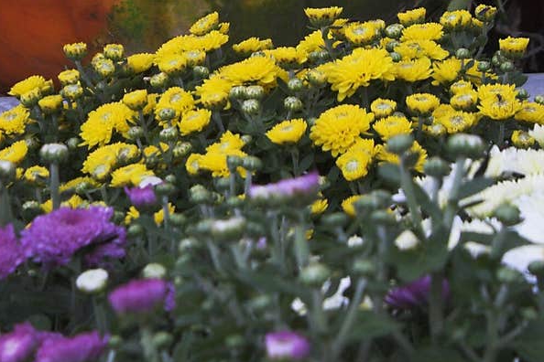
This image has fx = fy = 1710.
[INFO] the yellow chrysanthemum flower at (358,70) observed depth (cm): 114.0
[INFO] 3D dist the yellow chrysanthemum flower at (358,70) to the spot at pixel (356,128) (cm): 8.3
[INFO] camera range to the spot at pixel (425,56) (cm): 119.7
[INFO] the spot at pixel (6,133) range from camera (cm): 124.0
